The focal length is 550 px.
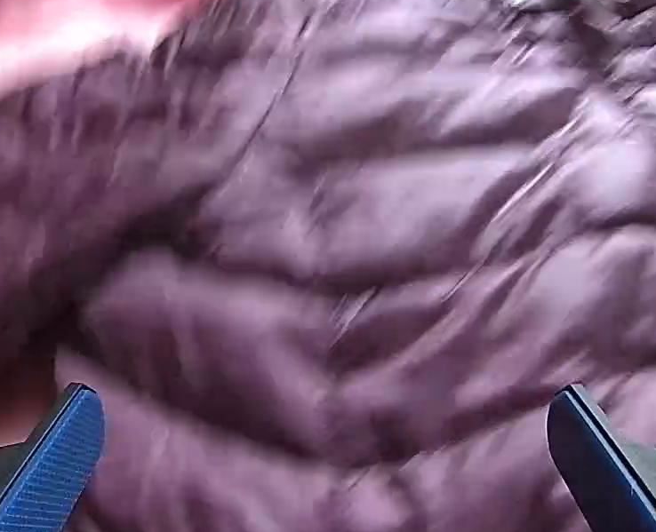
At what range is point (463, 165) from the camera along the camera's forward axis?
0.190 metres

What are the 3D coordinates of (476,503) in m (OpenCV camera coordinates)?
(0.034, 0.055, 0.114)

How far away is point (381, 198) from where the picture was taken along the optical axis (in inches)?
7.04

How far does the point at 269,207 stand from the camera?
6.96 inches

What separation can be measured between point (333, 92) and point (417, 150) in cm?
4.4

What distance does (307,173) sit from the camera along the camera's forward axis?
0.186 metres

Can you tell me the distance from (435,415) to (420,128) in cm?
11.4

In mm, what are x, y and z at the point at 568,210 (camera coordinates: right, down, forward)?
(83, -19, 176)

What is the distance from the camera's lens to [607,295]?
151 millimetres

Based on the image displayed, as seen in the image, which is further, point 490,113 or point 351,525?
point 490,113

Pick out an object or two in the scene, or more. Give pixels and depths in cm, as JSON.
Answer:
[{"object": "purple quilted jacket", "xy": [460, 269], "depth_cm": 16.0}]

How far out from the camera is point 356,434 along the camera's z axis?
0.129m

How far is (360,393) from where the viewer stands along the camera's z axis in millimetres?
136

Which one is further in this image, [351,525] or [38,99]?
[38,99]

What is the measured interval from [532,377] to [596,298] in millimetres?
37

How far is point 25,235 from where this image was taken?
6.46 inches

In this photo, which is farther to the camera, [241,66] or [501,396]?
[241,66]

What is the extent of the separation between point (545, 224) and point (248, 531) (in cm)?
13.1
